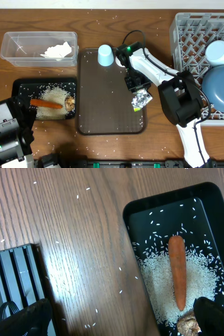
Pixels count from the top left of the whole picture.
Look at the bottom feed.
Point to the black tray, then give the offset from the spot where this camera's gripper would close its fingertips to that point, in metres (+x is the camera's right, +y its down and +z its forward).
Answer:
(160, 223), offset (0.085, -0.087, 0.186)

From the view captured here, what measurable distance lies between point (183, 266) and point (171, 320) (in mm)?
103

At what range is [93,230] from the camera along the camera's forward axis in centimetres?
27.3

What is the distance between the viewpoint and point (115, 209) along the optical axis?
10.95 inches

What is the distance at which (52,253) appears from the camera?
266 millimetres

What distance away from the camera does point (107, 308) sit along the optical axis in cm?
26.7

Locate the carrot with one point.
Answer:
(177,270)

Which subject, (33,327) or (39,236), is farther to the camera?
(39,236)

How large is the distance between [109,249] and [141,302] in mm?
112

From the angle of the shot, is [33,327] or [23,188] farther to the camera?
[23,188]

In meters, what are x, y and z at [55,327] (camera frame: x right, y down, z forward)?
(-0.091, 0.123, 0.252)

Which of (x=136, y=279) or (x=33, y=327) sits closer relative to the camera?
(x=33, y=327)

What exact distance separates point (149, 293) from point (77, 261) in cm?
14.2

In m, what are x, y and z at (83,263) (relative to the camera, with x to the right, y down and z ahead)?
(-0.049, 0.020, 0.269)

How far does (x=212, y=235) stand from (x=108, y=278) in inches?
8.74

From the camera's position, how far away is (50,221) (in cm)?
26.9

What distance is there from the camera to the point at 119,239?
0.28 m

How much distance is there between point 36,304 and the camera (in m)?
0.08

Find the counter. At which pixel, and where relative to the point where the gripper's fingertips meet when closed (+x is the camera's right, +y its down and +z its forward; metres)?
(80, 238), offset (-0.061, -0.058, 0.176)

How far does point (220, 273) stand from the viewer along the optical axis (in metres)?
0.28
